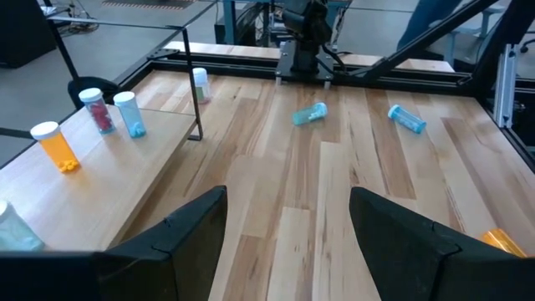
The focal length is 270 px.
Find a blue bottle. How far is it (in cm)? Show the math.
Position in the image: (398, 114)
Edge pixels: (390, 109), (423, 128)
Span in pixels = √((423 − 390)² + (128 − 109)²) = 38 px
Real span ≈ 6.4 cm
Depth = focal length × real span ÷ span in pixels = 270 × 6.4 ÷ 38 = 45.5 cm
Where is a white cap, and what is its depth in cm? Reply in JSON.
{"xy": [45, 130], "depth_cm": 30.2}
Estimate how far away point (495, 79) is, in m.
0.524
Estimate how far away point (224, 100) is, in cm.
54.9
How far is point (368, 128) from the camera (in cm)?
48.1
